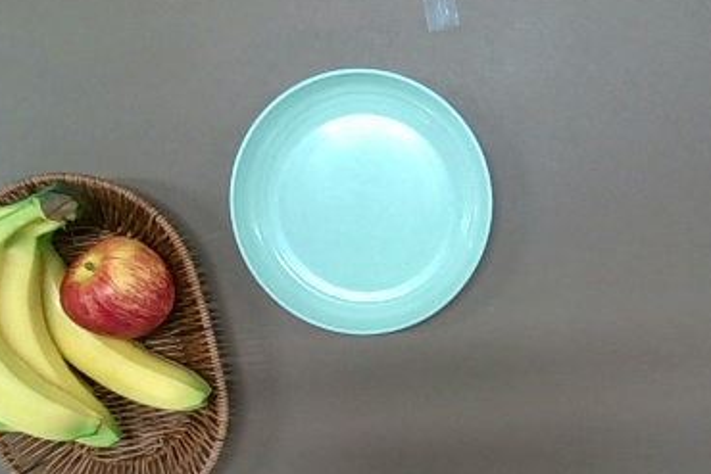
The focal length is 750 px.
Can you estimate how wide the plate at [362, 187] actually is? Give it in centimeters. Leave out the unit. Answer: 19.7
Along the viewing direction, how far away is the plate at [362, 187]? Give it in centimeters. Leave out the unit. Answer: 57.5
